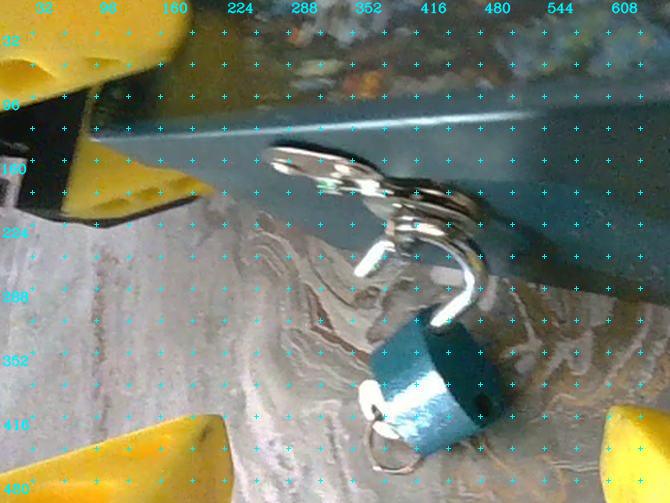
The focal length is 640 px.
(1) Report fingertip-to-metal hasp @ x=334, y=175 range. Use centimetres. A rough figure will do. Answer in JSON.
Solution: {"result_cm": 4}
